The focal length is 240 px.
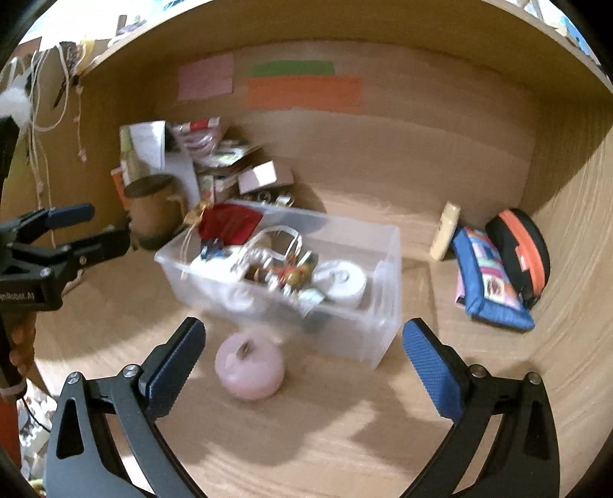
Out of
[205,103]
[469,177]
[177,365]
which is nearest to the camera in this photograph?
[177,365]

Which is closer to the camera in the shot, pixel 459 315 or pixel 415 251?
pixel 459 315

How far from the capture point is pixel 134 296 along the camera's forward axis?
270mm

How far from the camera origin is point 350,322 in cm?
18.4

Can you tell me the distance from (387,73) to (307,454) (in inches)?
18.66

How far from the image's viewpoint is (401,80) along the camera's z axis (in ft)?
0.871

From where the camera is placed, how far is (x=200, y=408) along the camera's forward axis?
6.59 inches

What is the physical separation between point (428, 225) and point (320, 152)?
23.0cm

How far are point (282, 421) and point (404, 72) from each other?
462 mm

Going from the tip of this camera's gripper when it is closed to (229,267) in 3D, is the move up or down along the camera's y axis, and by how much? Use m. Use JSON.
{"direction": "up", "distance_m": 0.024}

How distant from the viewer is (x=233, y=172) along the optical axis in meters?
0.359

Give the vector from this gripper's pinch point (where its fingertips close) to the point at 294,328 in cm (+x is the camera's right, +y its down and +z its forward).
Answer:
(-0.9, 3.5, 9.0)

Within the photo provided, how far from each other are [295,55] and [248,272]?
35.4 cm

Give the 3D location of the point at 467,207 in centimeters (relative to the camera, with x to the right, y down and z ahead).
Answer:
(28.8, -8.3, 33.5)

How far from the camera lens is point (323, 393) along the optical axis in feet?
0.625

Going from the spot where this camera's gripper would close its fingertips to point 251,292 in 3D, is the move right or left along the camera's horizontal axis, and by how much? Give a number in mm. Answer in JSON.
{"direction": "left", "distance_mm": 47}

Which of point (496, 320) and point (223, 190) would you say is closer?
point (496, 320)

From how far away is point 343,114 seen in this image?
13.00 inches

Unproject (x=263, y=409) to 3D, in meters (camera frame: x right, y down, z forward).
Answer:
(-0.035, 0.136, 0.175)

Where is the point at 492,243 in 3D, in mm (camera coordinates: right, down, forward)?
(301, -18, 287)

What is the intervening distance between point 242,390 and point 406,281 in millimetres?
265

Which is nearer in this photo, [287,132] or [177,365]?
[177,365]

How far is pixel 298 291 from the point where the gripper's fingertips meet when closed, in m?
0.109

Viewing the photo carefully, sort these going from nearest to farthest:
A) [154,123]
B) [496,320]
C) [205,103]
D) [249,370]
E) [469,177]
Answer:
[249,370]
[496,320]
[154,123]
[469,177]
[205,103]

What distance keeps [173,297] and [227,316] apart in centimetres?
9.0

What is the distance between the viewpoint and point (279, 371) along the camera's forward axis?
0.601 ft

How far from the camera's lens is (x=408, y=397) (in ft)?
0.595
